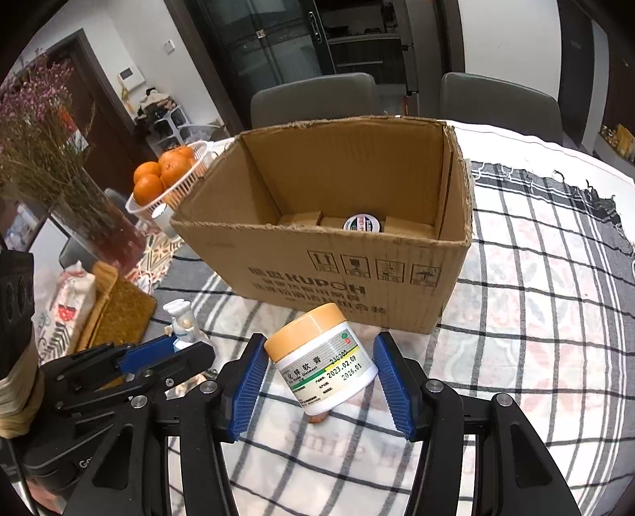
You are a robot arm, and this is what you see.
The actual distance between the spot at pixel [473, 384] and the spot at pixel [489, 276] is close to 0.13 meters.
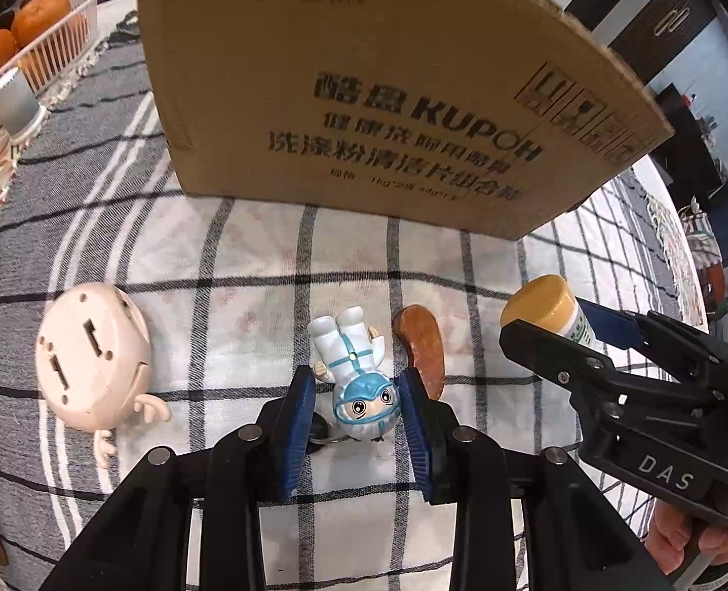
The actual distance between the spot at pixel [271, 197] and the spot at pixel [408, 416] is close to 0.13 meters.
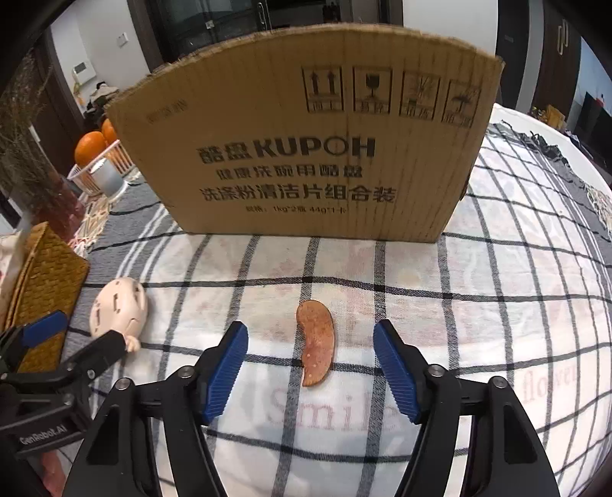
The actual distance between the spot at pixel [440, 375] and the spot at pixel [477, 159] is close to 0.30 meters.
